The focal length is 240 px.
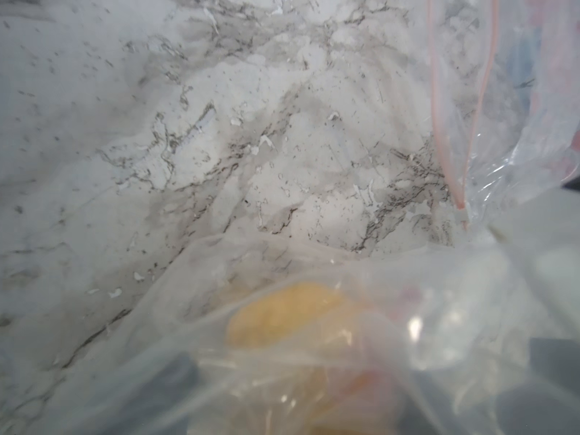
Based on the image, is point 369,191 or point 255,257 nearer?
point 255,257

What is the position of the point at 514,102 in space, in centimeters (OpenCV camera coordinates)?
(29.4, -14.1, 32.9)

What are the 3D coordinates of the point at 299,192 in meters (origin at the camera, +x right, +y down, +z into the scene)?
(0.006, -0.014, 0.153)

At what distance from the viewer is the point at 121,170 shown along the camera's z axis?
0.11 m

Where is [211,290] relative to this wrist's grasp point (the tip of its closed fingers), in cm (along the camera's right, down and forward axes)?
(-3.6, -1.8, 2.4)

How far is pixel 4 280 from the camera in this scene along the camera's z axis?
0.285ft

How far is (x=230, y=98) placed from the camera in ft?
0.47

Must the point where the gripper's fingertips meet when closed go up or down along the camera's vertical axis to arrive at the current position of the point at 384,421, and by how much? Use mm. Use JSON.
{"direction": "down", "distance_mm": 20}

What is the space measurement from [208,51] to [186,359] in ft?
0.49

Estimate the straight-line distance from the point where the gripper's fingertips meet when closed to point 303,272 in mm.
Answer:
54

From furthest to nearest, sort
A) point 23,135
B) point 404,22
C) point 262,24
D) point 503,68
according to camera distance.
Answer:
point 503,68
point 404,22
point 262,24
point 23,135

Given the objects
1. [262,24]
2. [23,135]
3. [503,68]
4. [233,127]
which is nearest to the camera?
[23,135]

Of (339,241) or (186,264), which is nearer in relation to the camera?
(186,264)

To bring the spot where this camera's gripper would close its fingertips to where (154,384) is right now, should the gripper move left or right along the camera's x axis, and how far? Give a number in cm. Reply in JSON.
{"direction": "left", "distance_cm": 3.8}

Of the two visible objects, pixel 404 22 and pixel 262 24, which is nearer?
pixel 262 24

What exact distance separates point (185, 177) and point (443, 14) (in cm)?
34.2

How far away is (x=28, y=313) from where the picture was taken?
0.09 meters

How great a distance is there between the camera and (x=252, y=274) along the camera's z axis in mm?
129

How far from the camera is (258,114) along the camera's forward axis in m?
0.15

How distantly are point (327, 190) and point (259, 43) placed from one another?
0.329ft

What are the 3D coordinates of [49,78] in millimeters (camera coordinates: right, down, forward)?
(-105, -57, 105)

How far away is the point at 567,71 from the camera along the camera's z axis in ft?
1.16

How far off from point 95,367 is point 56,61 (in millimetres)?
125

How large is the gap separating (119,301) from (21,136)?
0.244 ft

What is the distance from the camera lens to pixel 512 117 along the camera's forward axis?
319 millimetres

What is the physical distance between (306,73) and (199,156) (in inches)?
3.90

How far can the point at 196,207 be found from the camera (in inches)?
4.83
